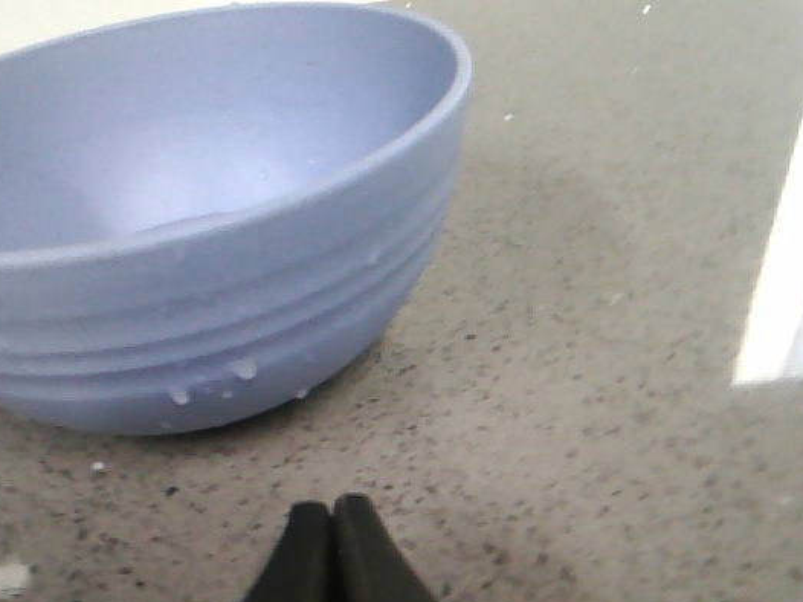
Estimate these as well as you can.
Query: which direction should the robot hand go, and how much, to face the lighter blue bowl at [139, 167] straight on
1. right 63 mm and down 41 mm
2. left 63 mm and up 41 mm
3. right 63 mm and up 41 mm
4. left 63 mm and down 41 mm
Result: 2
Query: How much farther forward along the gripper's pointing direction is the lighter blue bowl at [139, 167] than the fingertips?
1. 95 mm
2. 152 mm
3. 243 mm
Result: 2
